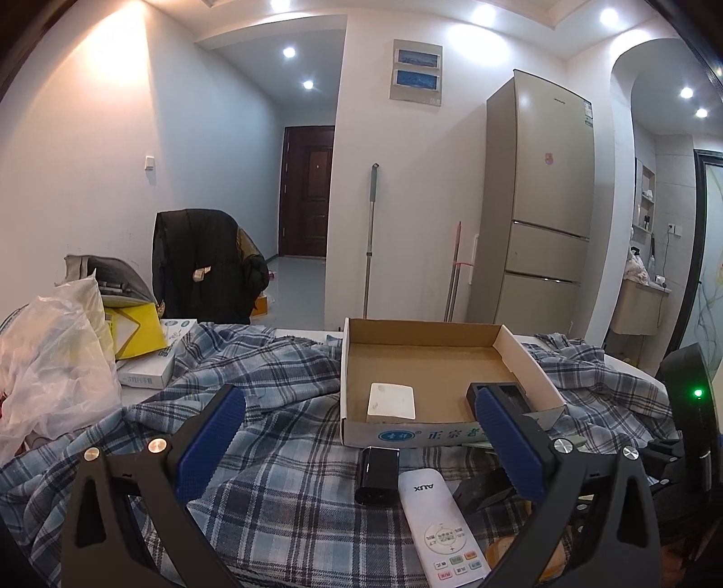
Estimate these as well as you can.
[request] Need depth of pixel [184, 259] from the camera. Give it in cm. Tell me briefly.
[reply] The distance between the lens and pixel [184, 259] is 118.3 centimetres.
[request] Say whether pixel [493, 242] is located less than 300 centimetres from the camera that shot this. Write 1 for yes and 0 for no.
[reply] 1
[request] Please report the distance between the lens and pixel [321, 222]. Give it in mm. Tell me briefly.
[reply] Pixel [321, 222] has a depth from the camera of 4146 millimetres.
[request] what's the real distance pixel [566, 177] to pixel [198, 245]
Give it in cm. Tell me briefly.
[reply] The straight-line distance between pixel [566, 177] and pixel [198, 245] is 189.3 centimetres.
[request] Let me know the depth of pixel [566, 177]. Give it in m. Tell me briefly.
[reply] The distance between the lens and pixel [566, 177] is 1.002 metres.
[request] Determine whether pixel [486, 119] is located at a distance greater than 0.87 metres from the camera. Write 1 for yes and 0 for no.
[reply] 1
